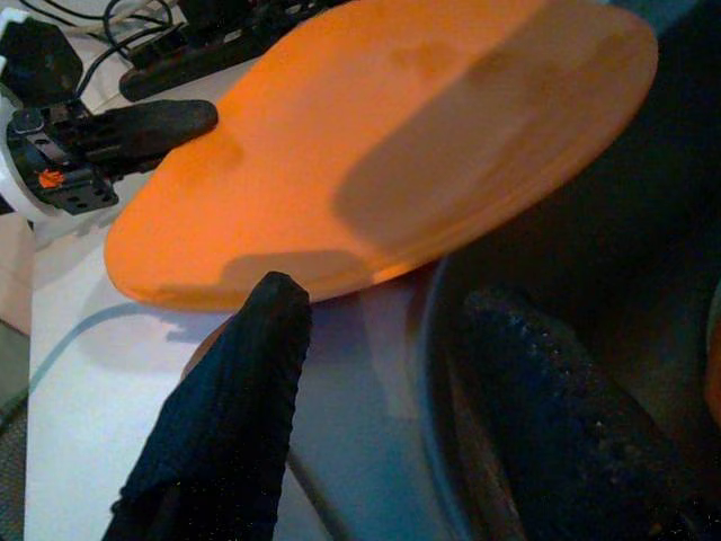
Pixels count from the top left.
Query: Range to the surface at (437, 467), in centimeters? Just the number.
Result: 10.5
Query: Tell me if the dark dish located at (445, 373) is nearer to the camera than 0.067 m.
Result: Nope
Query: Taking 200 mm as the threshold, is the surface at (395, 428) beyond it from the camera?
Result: Nope
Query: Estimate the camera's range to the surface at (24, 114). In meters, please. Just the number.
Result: 0.244
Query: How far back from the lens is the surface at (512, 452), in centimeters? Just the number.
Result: 7.6
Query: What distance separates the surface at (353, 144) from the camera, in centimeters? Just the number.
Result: 21.4
